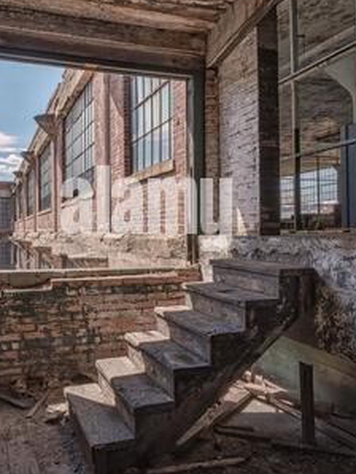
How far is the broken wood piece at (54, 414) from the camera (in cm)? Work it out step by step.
Edge pixels: (45, 413), (68, 412)
True size ≈ 18.8 cm
Apparent size = √((68 − 45)² + (413 − 412)²) = 23 px
Focal length ≈ 420 px
Depth = focal length × true size ÷ apparent size = 420 × 18.8 ÷ 23 = 343.3 cm
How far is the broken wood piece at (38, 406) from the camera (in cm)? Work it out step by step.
Edge pixels: (48, 392), (26, 417)
True size ≈ 27.9 cm
Apparent size = √((48 − 26)² + (417 − 392)²) = 33 px
Depth = focal length × true size ÷ apparent size = 420 × 27.9 ÷ 33 = 355.1 cm
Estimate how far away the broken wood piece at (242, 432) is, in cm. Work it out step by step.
Edge pixels: (214, 428), (270, 436)
True size ≈ 39.9 cm
Apparent size = √((270 − 214)² + (436 − 428)²) = 57 px
Depth = focal length × true size ÷ apparent size = 420 × 39.9 ÷ 57 = 294.0 cm
